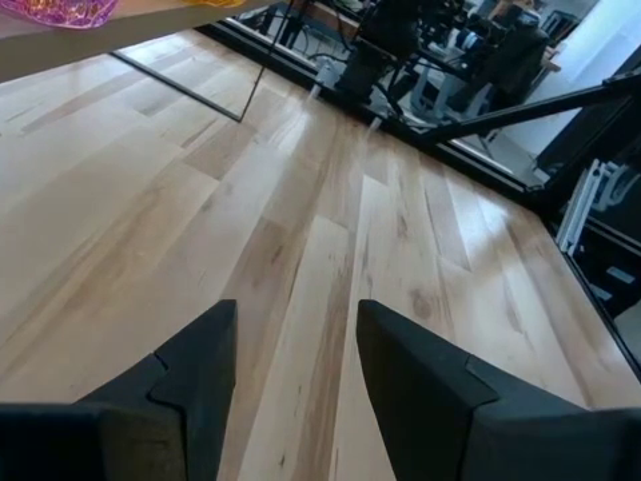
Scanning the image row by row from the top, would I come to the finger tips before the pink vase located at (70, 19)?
No
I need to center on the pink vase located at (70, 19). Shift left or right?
Left
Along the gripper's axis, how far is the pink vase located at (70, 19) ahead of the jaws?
About 0.033 m
